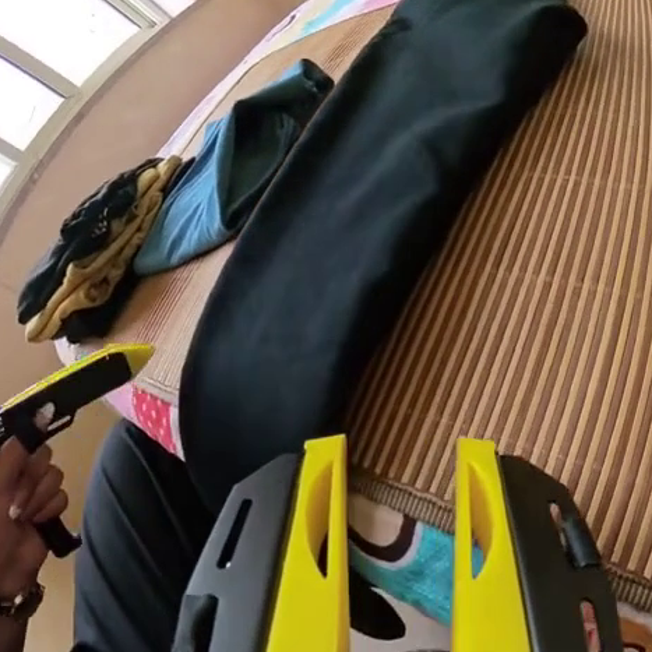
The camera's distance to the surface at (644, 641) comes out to 8.1 cm.
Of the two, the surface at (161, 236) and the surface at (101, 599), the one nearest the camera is the surface at (101, 599).
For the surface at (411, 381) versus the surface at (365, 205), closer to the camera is the surface at (411, 381).
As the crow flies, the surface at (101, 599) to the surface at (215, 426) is 23.0 cm.
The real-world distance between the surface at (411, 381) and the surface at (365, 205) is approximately 12.5 cm.
